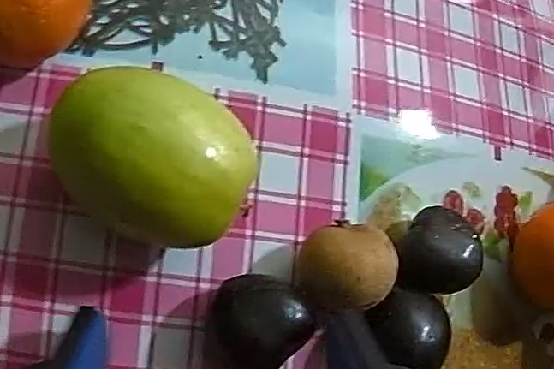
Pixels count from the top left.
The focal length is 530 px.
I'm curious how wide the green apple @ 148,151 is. Best guess: 48 mm.
